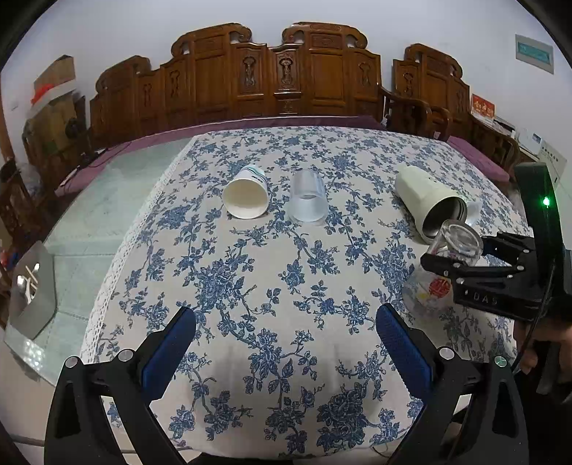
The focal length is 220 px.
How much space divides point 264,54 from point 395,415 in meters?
1.551

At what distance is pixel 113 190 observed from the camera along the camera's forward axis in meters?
0.474

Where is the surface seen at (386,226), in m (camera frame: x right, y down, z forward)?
(0.163, -0.011, 0.336)

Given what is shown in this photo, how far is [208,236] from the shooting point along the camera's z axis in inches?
12.80

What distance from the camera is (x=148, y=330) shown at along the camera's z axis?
0.695ft

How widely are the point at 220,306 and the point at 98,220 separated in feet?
1.321

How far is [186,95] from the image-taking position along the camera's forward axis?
113.0cm

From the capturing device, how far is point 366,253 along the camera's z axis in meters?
0.296

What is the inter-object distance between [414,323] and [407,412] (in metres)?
0.106

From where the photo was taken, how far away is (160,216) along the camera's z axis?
363 millimetres

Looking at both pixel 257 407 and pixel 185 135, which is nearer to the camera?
pixel 257 407

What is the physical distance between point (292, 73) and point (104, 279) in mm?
1368

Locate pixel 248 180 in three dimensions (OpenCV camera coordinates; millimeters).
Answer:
(-54, -76, 318)

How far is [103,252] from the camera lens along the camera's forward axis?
0.309 meters

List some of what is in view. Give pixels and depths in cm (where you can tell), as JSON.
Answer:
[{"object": "blue-flowered tablecloth", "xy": [251, 273], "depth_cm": 27.6}, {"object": "clear plastic cup", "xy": [307, 198]}, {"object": "white paper cup", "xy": [247, 195], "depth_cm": 33.2}]

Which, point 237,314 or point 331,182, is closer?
point 237,314

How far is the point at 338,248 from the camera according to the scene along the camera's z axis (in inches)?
11.93

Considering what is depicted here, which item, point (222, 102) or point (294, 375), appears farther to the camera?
point (222, 102)
